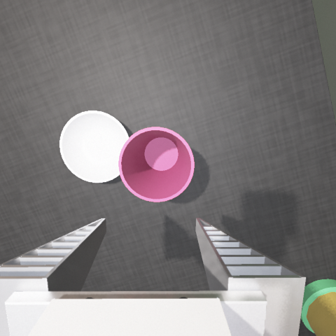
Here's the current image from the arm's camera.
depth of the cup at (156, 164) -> About 30.6 centimeters
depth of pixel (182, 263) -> About 34.0 centimeters
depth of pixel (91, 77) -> About 29.0 centimeters
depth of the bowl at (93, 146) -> About 30.4 centimeters
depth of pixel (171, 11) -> About 27.2 centimeters
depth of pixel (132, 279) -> About 34.9 centimeters
